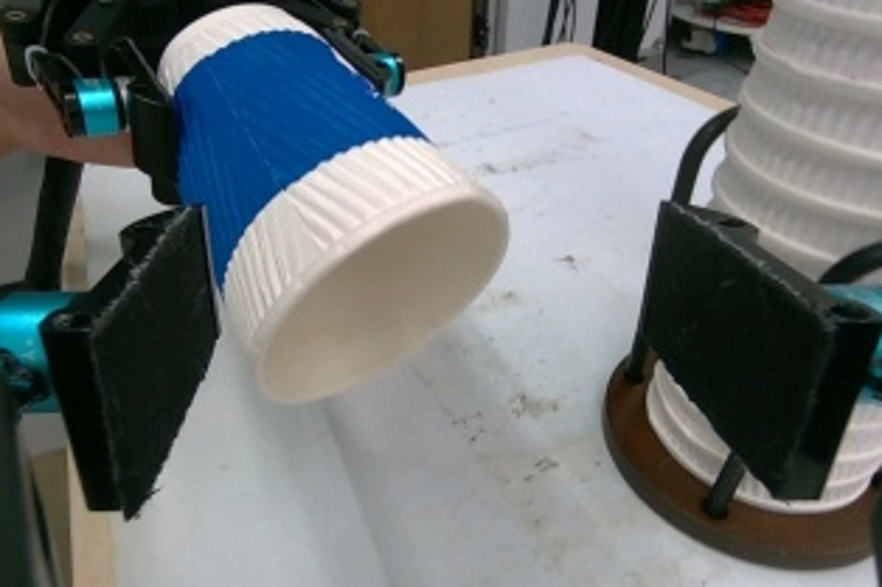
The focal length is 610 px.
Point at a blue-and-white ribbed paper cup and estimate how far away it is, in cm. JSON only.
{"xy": [358, 231], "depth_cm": 11.8}
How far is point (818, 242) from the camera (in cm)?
15.6
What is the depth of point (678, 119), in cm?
50.4
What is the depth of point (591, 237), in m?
0.369
